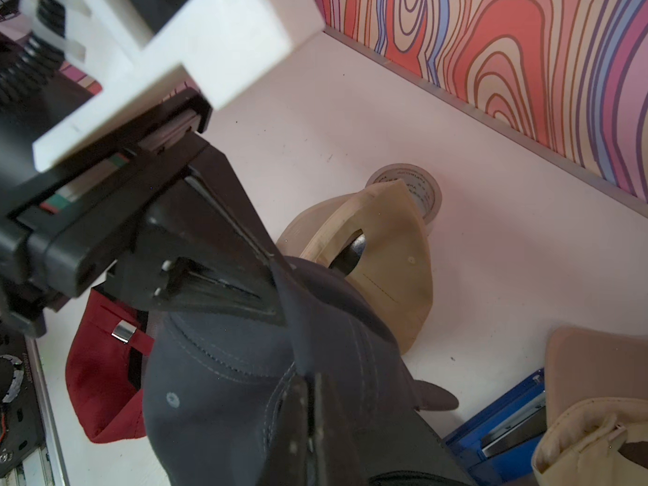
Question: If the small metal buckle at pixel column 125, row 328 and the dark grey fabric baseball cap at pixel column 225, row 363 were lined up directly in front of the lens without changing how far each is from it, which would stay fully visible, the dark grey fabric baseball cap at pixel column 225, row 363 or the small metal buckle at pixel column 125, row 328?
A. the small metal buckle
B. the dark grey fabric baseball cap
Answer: B

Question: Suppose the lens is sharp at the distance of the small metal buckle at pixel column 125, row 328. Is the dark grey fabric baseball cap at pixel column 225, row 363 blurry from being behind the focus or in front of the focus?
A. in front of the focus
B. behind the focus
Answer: A

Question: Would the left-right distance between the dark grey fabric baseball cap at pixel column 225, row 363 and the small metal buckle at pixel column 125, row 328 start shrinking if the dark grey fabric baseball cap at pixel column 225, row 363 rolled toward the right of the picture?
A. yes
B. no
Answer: B

